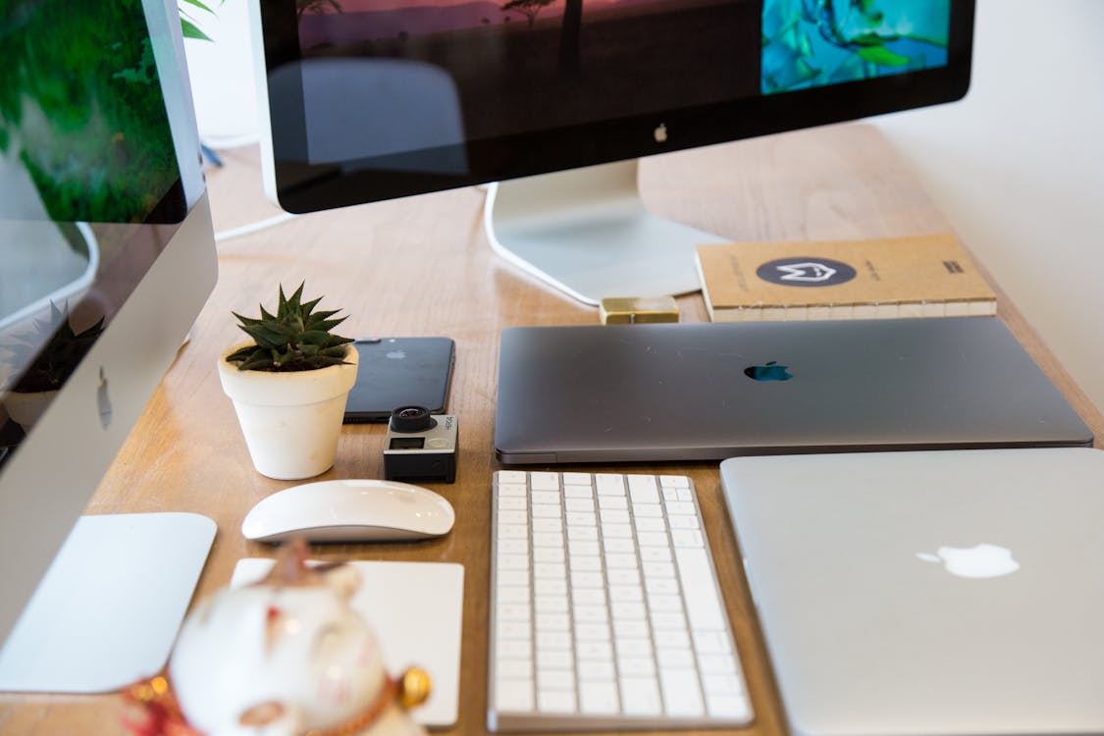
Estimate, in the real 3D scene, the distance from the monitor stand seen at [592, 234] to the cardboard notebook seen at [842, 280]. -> About 20.8 centimeters
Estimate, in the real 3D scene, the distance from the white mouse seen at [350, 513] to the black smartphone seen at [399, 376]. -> About 17.8 centimeters
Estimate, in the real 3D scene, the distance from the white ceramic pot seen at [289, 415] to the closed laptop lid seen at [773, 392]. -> About 28.3 centimeters
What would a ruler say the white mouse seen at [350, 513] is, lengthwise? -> About 10.7 centimeters
